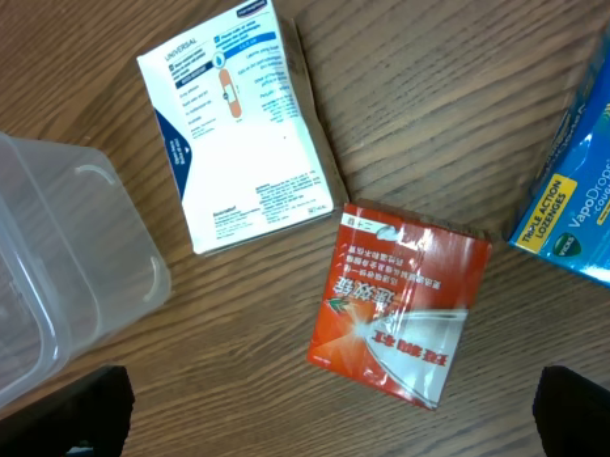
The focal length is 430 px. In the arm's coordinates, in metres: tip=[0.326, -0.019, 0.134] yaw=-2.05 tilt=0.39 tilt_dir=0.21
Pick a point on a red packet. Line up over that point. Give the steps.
Red packet: pixel (407, 266)
Going straight down, the gripper lands at: (387, 276)
Error right in the image ≈ 0.010 m
Error up in the image ≈ 0.005 m
Image right, in the arm's axes = (cos(yaw), sin(yaw)) = (cos(-2.05), sin(-2.05)) = (-0.461, -0.887)
Image up, in the arm's axes = (-sin(yaw), cos(yaw)) = (0.887, -0.461)
Move = error right × image right + error up × image up = 0.010 × (-0.461, -0.887) + 0.005 × (0.887, -0.461) = (0.000, -0.011) m
Target = tip + move = (0.326, -0.019) + (0.000, -0.011) = (0.326, -0.030) m
Length of the move = √(0.000² + (-0.011)²) = 0.011 m
Lined up before moving (within 0.02 m)? 0.011 < 0.02, so yes
